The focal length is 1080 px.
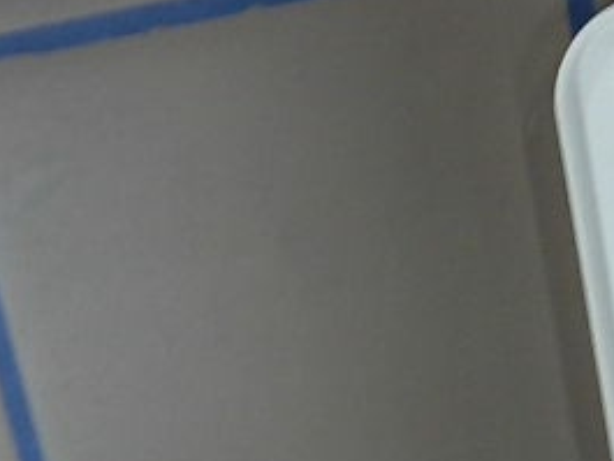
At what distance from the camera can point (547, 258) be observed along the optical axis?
0.406 m

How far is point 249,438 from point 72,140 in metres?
0.136

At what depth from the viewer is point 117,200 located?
0.405 m

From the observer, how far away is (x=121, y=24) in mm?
386

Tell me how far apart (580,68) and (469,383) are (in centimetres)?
12.9

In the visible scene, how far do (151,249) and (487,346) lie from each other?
0.134 meters

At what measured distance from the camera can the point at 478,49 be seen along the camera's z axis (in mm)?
384

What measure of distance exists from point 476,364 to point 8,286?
18.2 cm

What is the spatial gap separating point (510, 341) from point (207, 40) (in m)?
0.163

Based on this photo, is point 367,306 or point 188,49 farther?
point 367,306

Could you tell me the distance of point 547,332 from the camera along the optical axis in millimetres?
415

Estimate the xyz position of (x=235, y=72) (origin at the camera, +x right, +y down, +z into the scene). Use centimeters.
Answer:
(-2.6, -5.7, 39.0)

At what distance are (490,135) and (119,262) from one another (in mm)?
147

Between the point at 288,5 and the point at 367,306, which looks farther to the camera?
the point at 367,306

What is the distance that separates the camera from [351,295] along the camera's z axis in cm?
41.3

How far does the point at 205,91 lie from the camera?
0.392 m

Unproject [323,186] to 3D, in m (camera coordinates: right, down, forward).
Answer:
(0.006, -0.016, 0.401)

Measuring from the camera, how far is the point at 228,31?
38.6 centimetres

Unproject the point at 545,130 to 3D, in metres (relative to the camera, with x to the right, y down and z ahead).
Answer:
(0.088, -0.037, 0.392)

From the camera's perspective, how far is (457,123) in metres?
0.393
